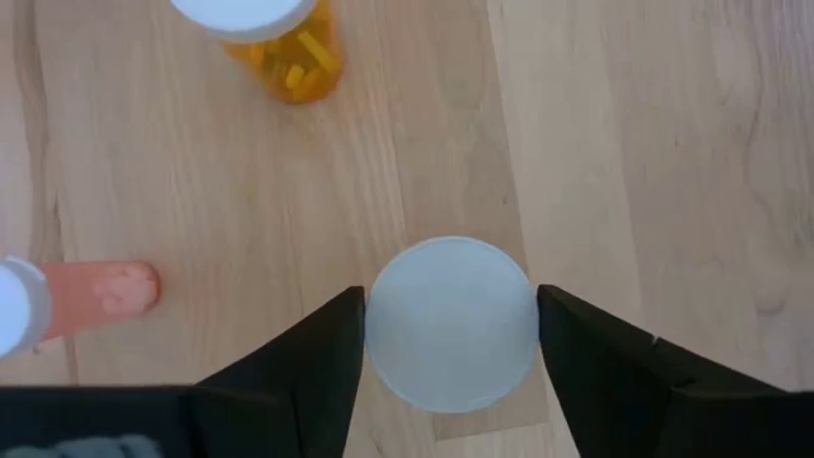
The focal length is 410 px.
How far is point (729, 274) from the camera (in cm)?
17.3
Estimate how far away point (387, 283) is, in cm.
10.4
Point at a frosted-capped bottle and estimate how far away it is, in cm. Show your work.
Location: (448, 322)
Edges: (452, 237), (452, 412)
Size in the image = 412 - 237 = 175 px
Actual size ≈ 4.4 cm
Depth = focal length · actual size / size in the image = 410 · 4.4 / 175 = 10.3 cm
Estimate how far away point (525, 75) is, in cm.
17.4
